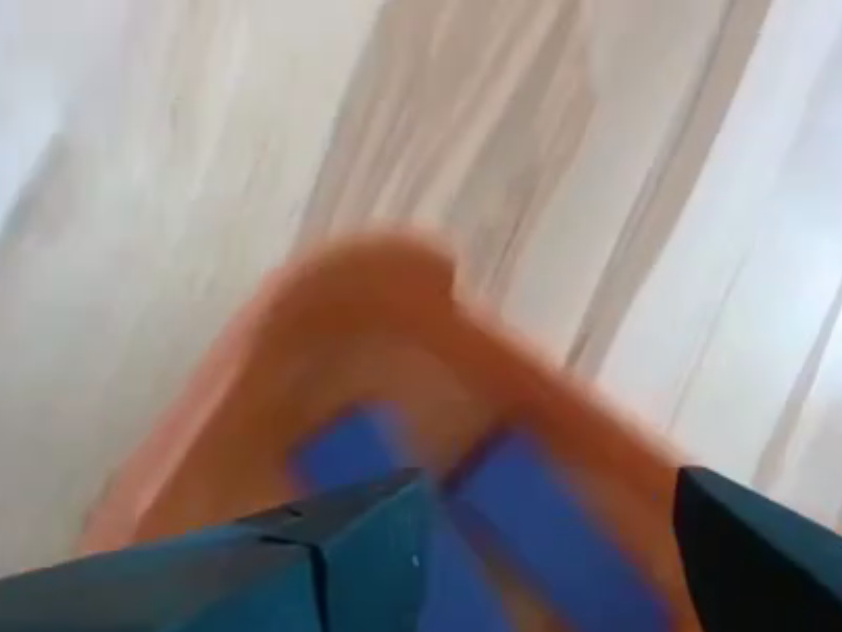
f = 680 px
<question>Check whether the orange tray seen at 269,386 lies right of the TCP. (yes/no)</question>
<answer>No</answer>
